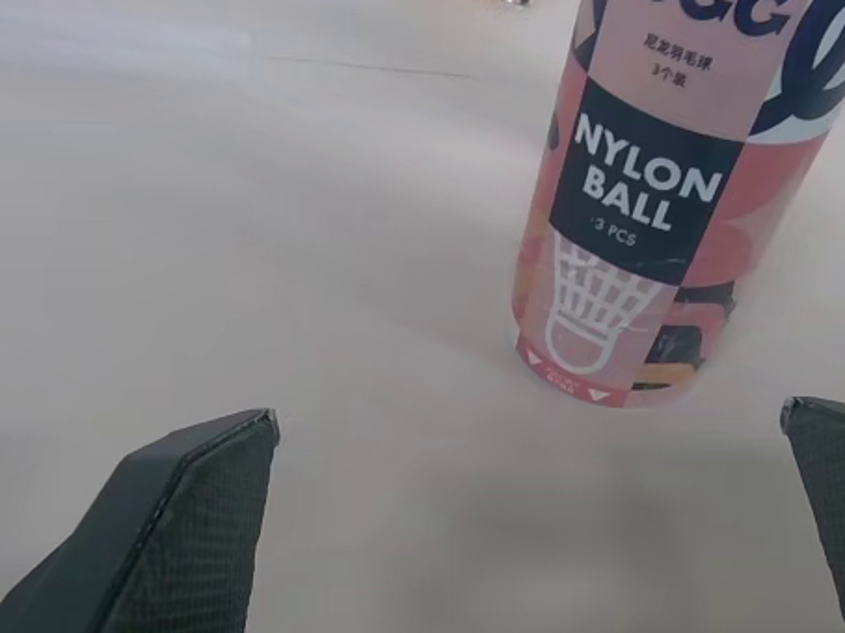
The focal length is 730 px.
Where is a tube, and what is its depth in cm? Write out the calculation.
Position in the image: (674, 202)
Edge pixels: (561, 82), (786, 202)
Span in the image = √((786 − 561)² + (202 − 82)²) = 255 px
Real span ≈ 5.8 cm
Distance = focal length × real span / span in the image = 730 × 5.8 / 255 = 16.6 cm
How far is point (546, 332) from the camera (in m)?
0.20
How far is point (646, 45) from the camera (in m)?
0.15
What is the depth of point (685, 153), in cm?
15.4
